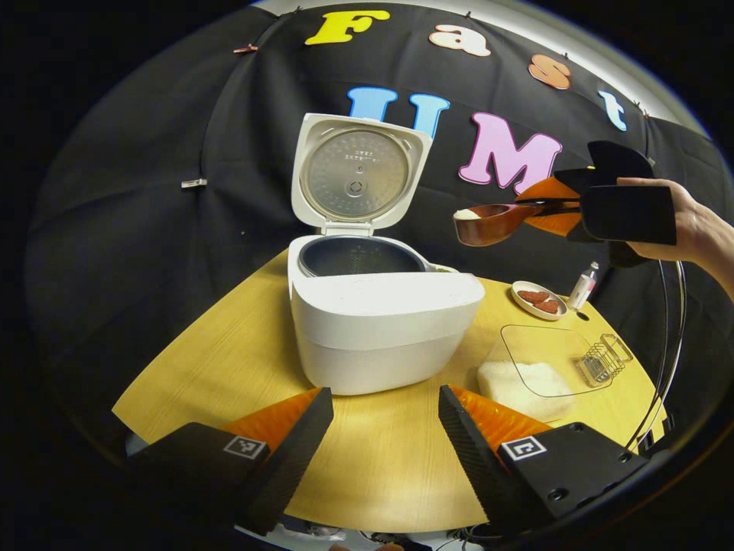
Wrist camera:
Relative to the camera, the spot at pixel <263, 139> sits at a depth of 0.650 meters.
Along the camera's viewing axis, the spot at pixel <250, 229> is 0.802 meters out.
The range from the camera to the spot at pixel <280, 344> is 0.391 meters.
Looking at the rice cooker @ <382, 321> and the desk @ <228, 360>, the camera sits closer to the rice cooker.
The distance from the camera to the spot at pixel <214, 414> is 0.234 meters.
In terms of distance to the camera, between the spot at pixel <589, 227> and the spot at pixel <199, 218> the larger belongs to the spot at pixel <199, 218>.
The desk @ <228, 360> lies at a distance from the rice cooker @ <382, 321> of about 0.289 meters.
